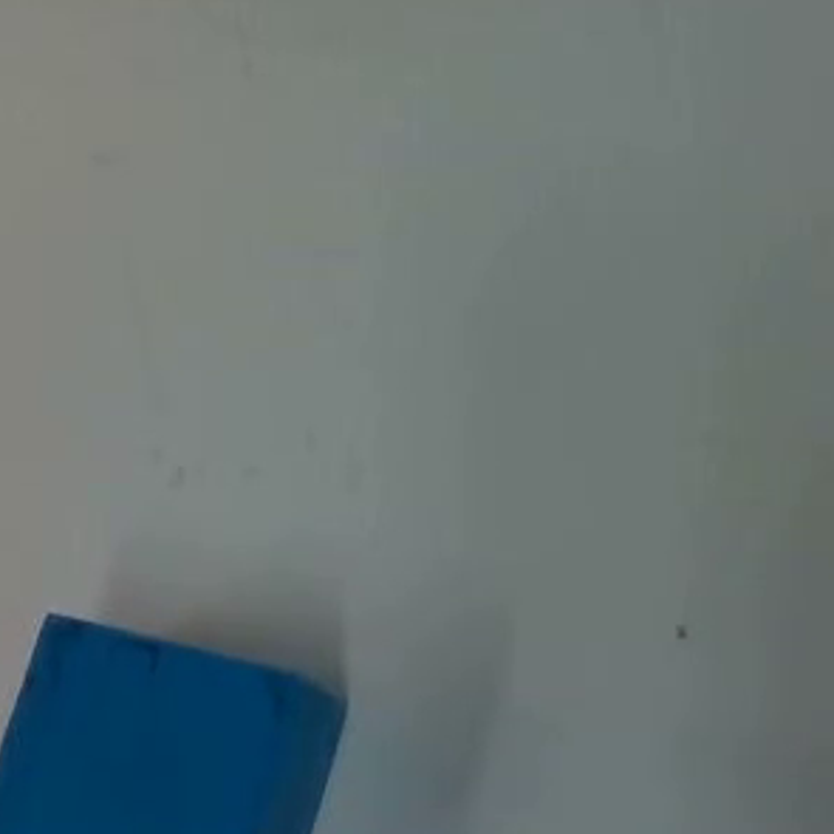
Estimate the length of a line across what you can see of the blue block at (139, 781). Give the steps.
Actual span ≈ 5.9 cm
Opposite edges: (5, 743), (309, 830)
Apparent span = sqrt((309 - 5)^2 + (830 - 743)^2) = 316 px
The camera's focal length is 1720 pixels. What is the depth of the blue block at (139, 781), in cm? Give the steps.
Depth = focal length * actual span / apparent span = 1720 * 5.9 / 316 = 32.1 cm
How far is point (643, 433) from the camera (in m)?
0.357
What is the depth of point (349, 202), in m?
0.377
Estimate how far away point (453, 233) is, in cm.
37.3
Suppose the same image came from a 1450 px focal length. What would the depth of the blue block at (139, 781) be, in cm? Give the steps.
Depth = focal length * actual span / apparent span = 1450 * 5.9 / 316 = 27.1 cm
